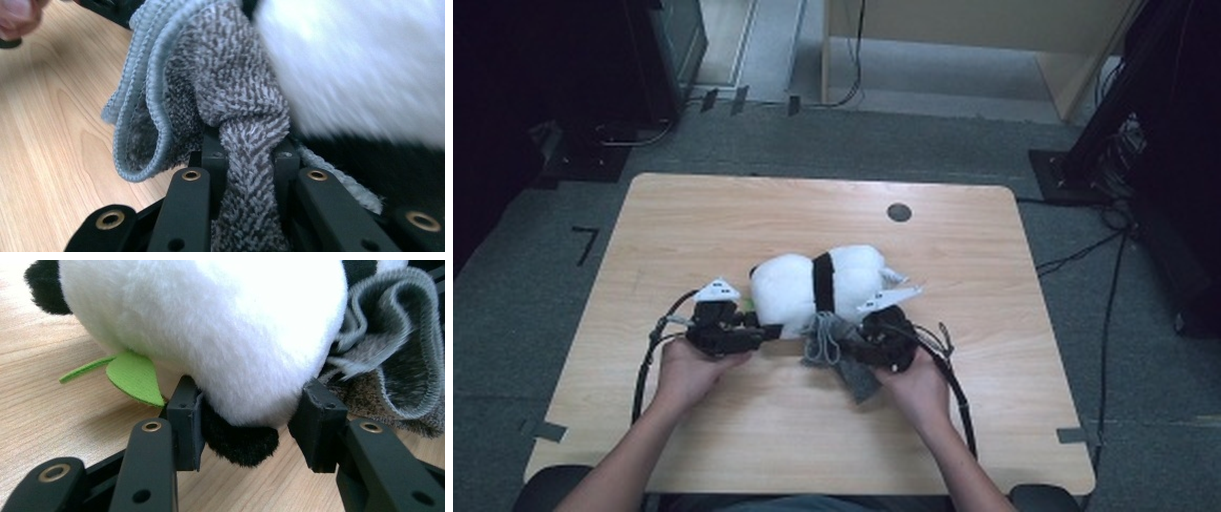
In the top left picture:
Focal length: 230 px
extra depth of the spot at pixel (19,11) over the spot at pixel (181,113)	50 millimetres
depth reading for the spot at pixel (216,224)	75 millimetres
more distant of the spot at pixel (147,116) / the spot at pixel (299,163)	The spot at pixel (147,116)
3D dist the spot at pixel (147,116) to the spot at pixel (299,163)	67 millimetres
